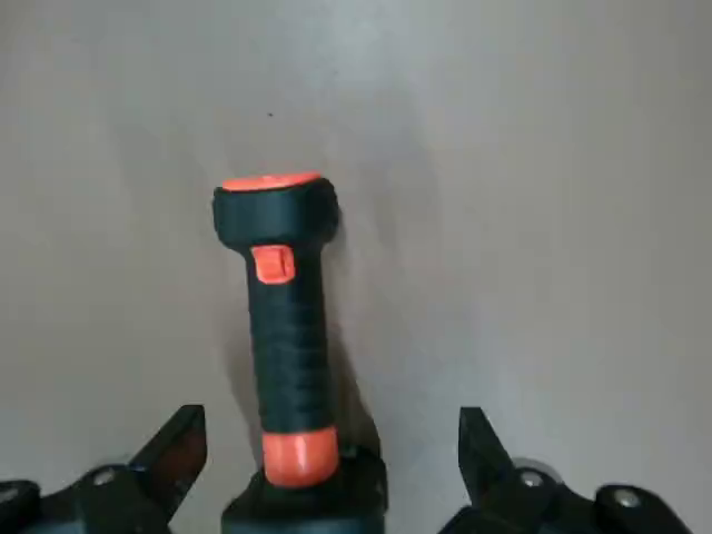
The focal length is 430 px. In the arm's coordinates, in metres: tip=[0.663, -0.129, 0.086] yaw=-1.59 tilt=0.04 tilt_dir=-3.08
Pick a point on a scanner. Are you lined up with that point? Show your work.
Scanner: pixel (284, 335)
Going straight down, the gripper lands at: (344, 340)
Error right in the image: about -0.021 m
Error up in the image: about 0.023 m
Image right, in the arm's axes = (cos(yaw), sin(yaw)) = (cos(-1.59), sin(-1.59)) = (-0.019, -1.000)
Image up, in the arm's axes = (-sin(yaw), cos(yaw)) = (1.000, -0.019)
Move = error right * image right + error up * image up = -0.021 * (-0.019, -1.000) + 0.023 * (1.000, -0.019) = (0.023, 0.021) m
New position = tip + move = (0.663, -0.129) + (0.023, 0.021) = (0.686, -0.108) m
Length of the move = sqrt(0.023^2 + 0.021^2) = 0.031 m
Lined up (within 0.02 m)? 0.031 >= 0.02, so no
